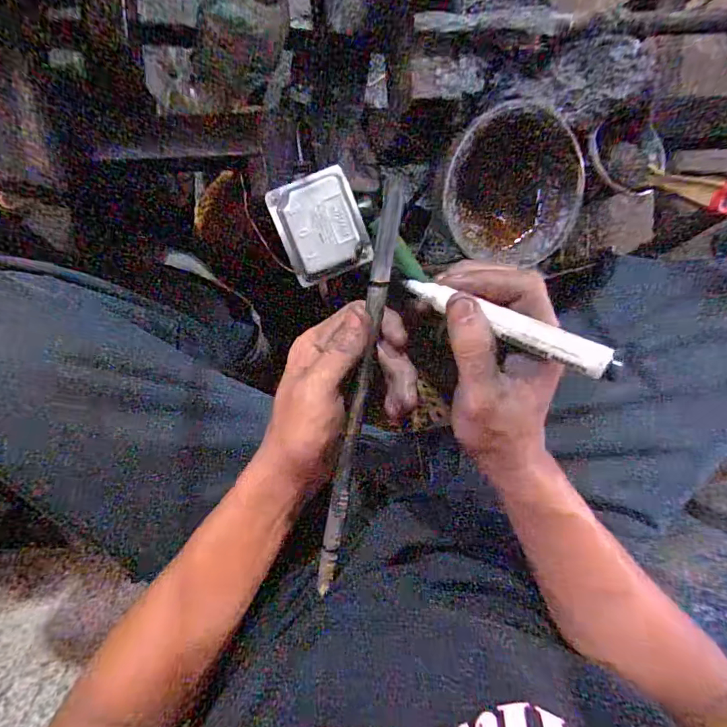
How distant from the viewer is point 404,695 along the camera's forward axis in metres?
0.30

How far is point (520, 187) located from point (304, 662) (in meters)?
0.41

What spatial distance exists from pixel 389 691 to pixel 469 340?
0.23 meters

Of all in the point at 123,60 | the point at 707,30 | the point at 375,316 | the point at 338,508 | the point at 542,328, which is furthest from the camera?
the point at 123,60

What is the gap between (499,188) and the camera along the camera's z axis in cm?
40.1

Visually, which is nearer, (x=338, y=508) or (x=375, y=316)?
(x=375, y=316)

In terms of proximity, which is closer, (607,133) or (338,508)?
(338,508)

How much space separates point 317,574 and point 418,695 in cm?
9.8

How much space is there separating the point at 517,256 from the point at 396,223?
113 millimetres

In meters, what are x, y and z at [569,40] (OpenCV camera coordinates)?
(0.157, -0.247, 0.354)

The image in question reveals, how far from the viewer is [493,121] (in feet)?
1.20

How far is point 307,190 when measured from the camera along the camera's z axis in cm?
38.4

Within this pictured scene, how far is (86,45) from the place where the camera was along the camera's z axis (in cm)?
43.2

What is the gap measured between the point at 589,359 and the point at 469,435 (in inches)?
3.02

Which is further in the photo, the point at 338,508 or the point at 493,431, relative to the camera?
the point at 338,508

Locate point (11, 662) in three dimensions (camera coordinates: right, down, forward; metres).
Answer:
(-0.510, 0.432, 0.670)

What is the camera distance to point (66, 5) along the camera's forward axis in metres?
0.41

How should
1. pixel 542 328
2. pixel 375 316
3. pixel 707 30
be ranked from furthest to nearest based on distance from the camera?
pixel 707 30, pixel 375 316, pixel 542 328

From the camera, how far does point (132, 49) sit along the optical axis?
1.516 feet

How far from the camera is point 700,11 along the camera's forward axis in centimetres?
35.5

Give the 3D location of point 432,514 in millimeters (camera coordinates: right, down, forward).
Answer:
(50, 109, 334)

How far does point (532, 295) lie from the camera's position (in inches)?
10.00

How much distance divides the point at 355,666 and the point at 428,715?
2.08 inches
